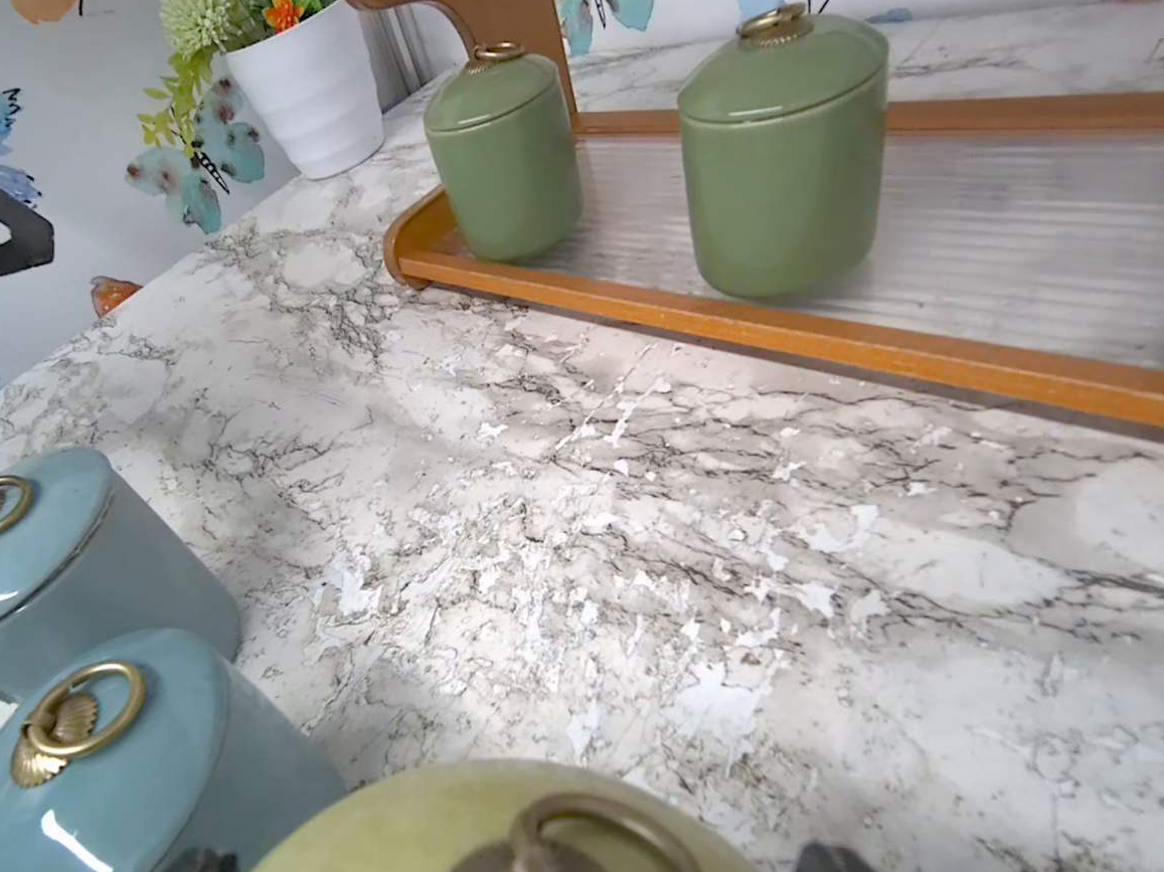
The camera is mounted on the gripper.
is the green canister near [785, 104] thinner than 100 millimetres across
yes

